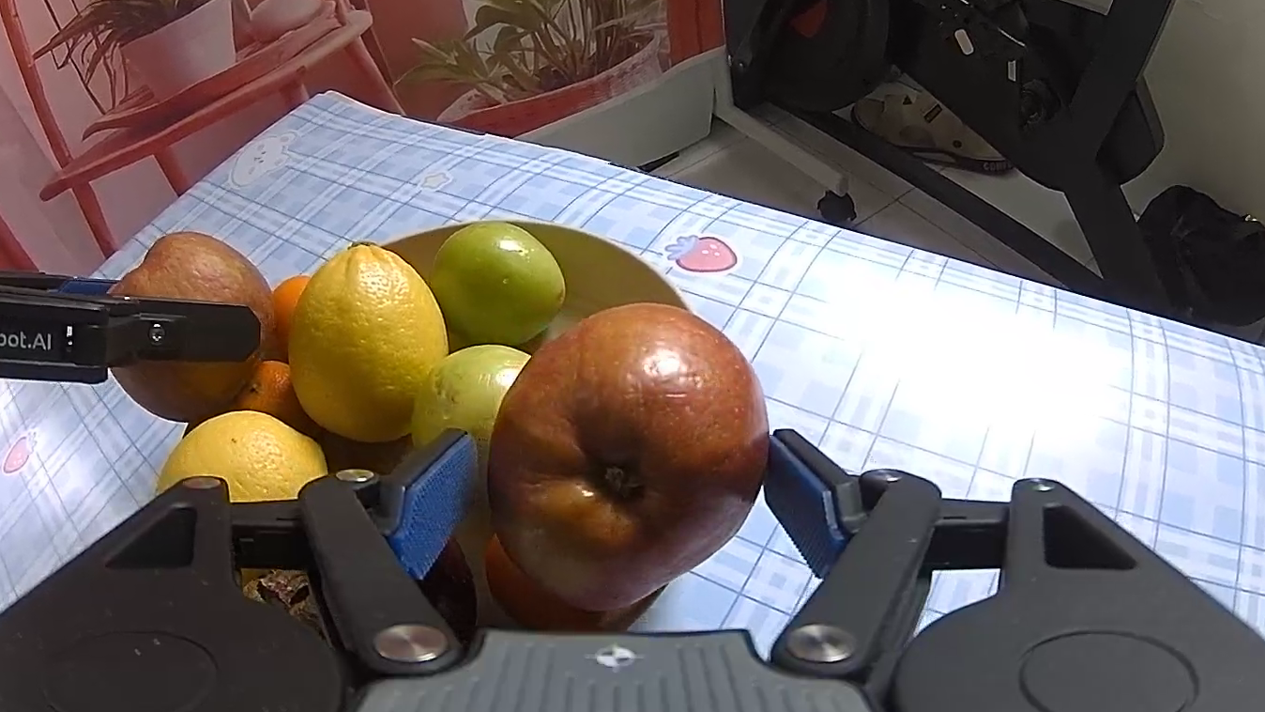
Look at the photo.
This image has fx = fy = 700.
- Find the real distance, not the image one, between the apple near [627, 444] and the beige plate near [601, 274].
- 139 mm
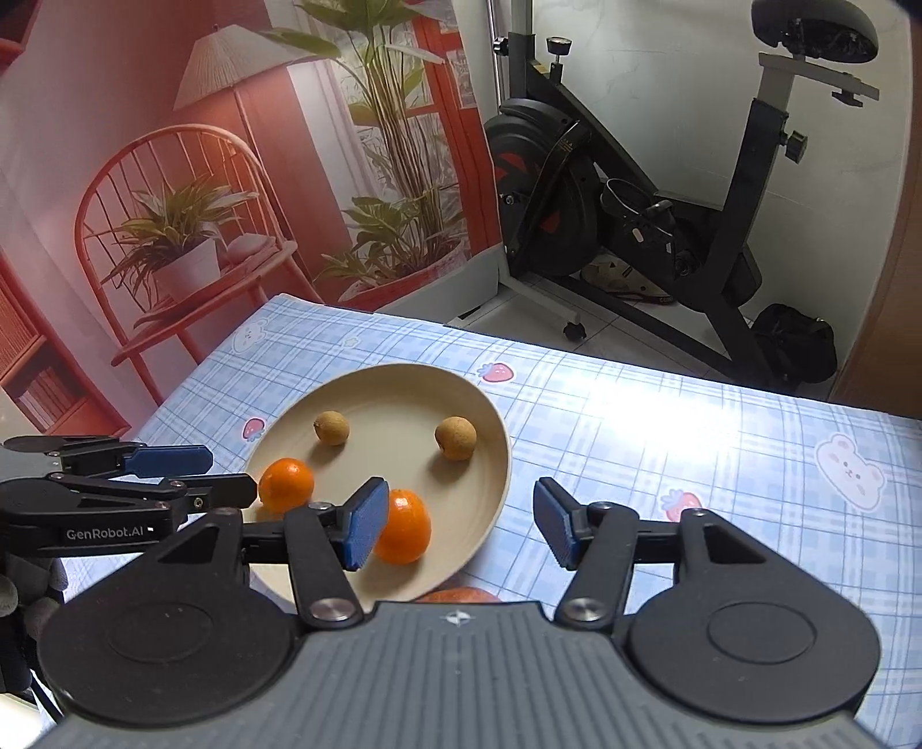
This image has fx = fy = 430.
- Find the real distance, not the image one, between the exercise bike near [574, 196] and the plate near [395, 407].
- 809 mm
